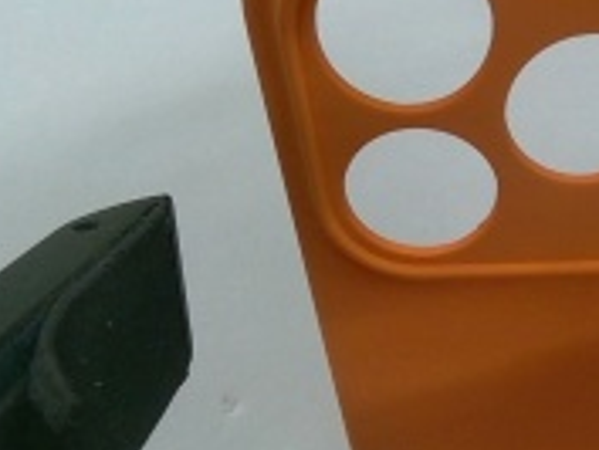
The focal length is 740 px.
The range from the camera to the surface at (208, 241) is 23.6 cm.
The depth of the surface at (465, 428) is 10.8 cm.
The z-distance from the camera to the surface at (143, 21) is 28.6 cm.
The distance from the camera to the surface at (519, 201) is 8.3 cm.
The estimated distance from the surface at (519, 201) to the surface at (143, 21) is 23.0 cm.
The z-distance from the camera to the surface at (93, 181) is 24.5 cm.
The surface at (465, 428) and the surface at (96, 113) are 18.9 cm apart.
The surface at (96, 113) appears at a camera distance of 26.0 cm.
